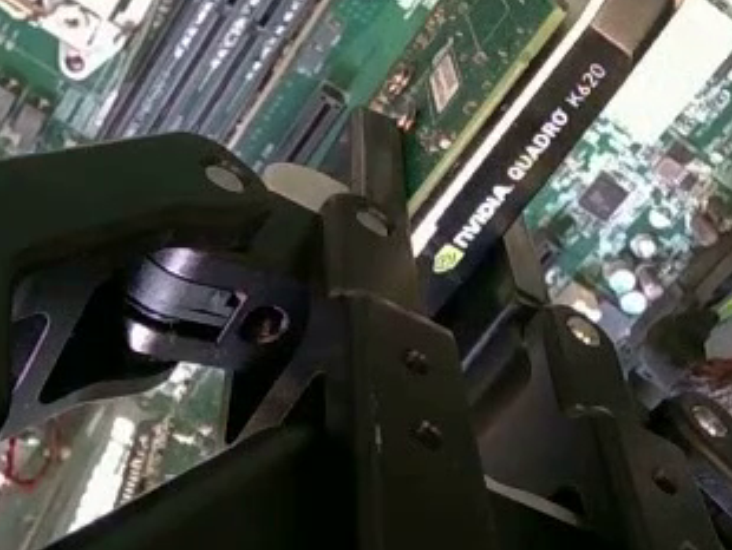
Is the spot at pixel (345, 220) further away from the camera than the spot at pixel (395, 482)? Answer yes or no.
yes
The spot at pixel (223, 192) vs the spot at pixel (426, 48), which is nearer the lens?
The spot at pixel (223, 192) is nearer the lens.
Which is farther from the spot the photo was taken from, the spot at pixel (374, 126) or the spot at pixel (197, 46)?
Farther: the spot at pixel (197, 46)
